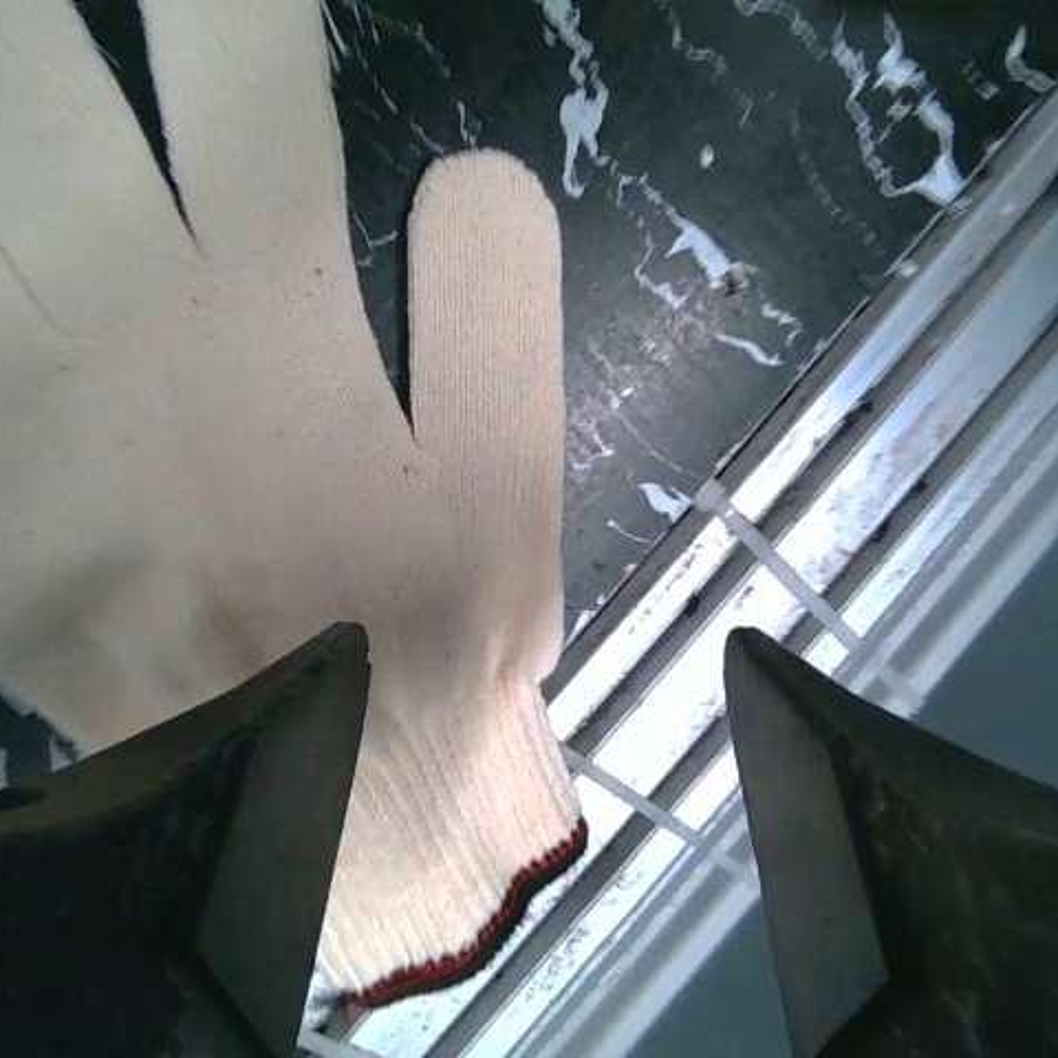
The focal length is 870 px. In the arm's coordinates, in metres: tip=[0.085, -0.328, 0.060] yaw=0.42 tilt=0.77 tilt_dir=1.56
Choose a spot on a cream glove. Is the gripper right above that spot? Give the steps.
Cream glove: at (142, 461)
Going straight down, the gripper lands at: (477, 591)
Offset right in the image ~ -0.063 m
Offset up in the image ~ 0.030 m
Image right, in the arm's axes = (cos(yaw), sin(yaw)) = (cos(0.42), sin(0.42)) = (0.913, 0.408)
Image up, in the arm's axes = (-sin(yaw), cos(yaw)) = (-0.408, 0.913)
Move = offset right * image right + offset up * image up = -0.063 * (0.913, 0.408) + 0.030 * (-0.408, 0.913) = (-0.070, 0.002) m
Target = tip + move = (0.085, -0.328) + (-0.070, 0.002) = (0.015, -0.326) m
Distance to move = sqrt((-0.070)**2 + 0.002**2) = 0.070 m
Lined up (within 0.02 m)? 0.070 >= 0.02, so no
